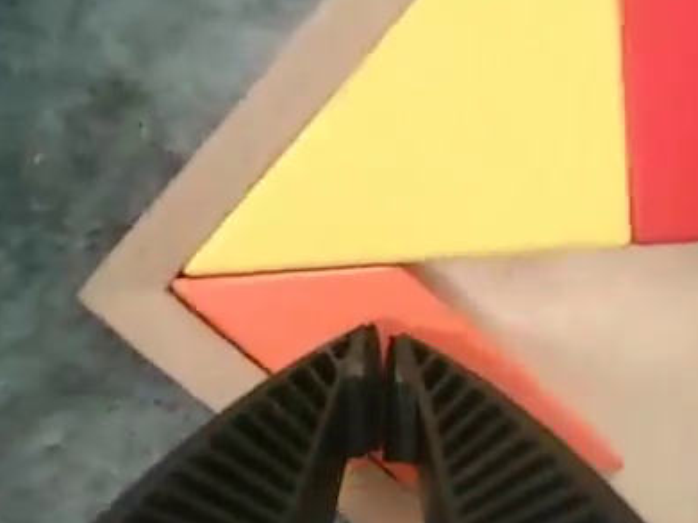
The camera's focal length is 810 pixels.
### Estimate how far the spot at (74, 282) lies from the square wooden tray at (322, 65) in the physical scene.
Around 6 cm, point to point.

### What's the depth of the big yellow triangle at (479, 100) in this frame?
About 13 cm.

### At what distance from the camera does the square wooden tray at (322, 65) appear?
It's 13 cm away.

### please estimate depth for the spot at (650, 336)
It's about 14 cm away.

